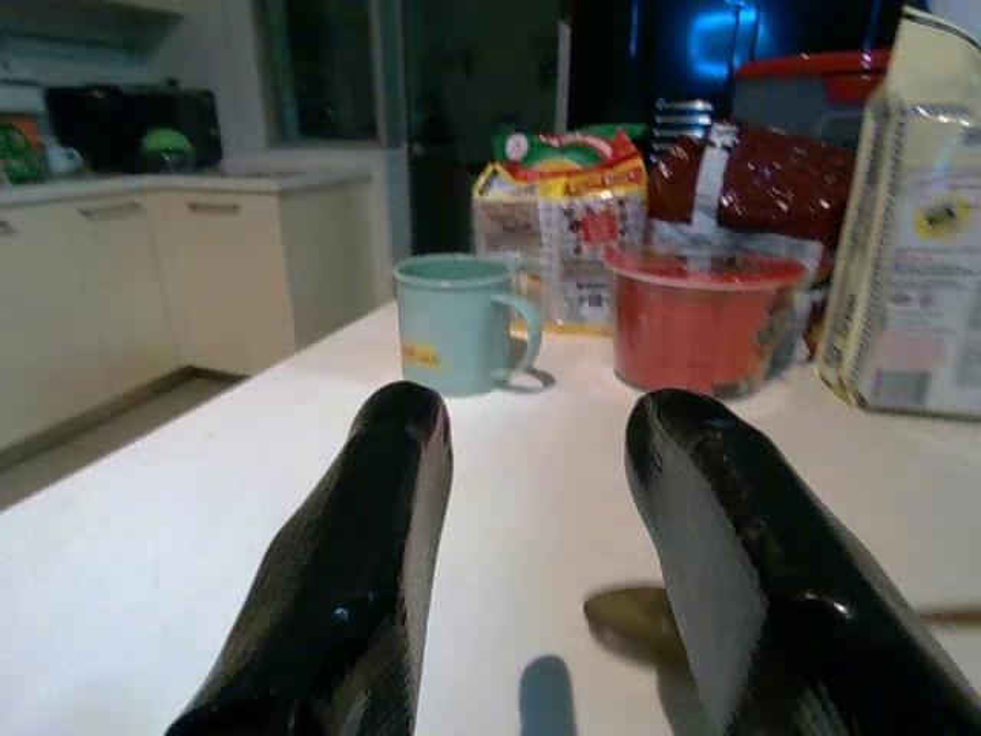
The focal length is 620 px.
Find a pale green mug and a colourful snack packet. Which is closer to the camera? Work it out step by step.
Pale green mug: at (452, 324), depth ≈ 39.7 cm
Colourful snack packet: at (554, 213), depth ≈ 49.7 cm
Comparison: 39.7 < 49.7
Answer: pale green mug
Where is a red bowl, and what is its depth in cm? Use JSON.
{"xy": [698, 321], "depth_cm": 38.0}
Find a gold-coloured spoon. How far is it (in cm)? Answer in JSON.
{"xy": [636, 618], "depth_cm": 22.5}
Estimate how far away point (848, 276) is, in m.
0.403
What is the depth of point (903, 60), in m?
0.354
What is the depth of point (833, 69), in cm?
46.7
